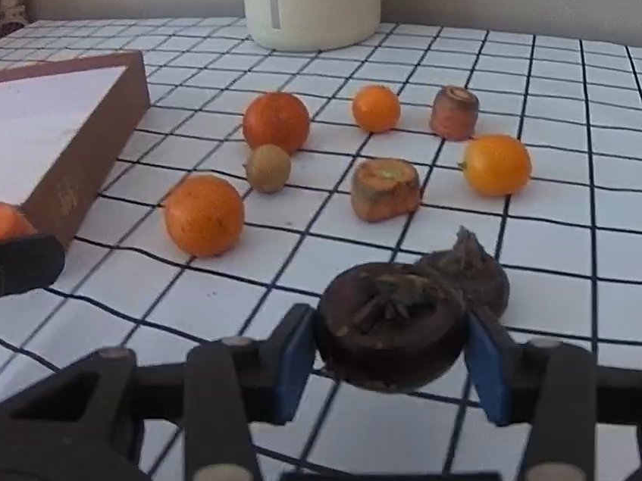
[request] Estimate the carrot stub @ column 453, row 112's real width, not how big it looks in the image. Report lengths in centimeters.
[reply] Something like 2.9 cm.
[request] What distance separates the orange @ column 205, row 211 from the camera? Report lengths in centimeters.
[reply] Depth: 25.1 cm.
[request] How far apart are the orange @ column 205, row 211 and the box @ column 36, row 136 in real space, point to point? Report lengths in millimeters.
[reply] It comes to 235 mm.
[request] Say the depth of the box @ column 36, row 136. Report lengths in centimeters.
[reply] About 38.0 cm.
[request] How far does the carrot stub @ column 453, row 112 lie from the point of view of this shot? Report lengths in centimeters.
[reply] Somewhere near 35.2 cm.
